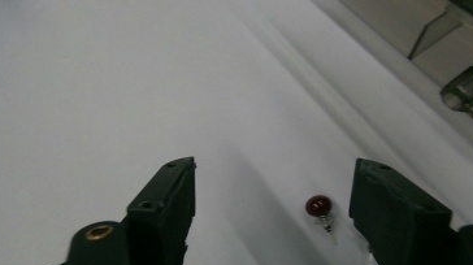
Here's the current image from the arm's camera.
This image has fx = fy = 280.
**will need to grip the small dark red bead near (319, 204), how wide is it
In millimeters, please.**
Roughly 11 mm

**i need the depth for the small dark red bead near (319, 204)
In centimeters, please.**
Roughly 12.3 cm

